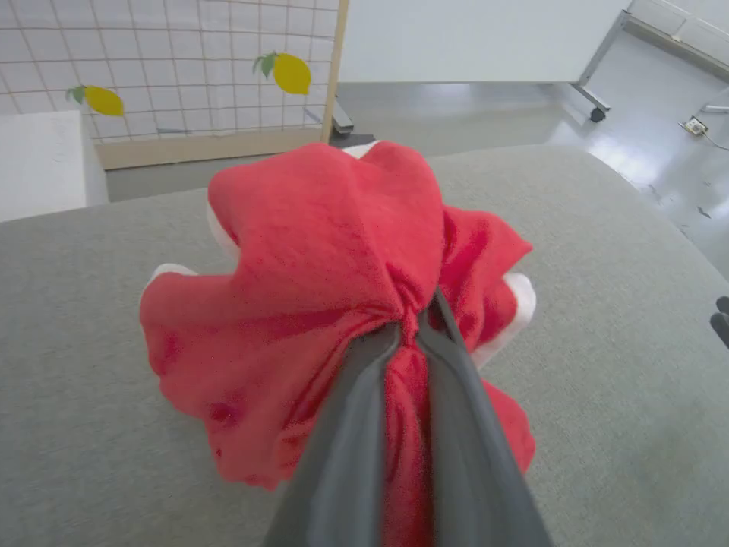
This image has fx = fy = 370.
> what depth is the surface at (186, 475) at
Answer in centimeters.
19.7
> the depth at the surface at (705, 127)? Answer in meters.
1.573
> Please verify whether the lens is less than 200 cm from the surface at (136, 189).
yes
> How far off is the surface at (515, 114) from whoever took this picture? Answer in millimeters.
1268
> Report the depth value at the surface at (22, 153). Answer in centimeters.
56.1
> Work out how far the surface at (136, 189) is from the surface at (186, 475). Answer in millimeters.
713
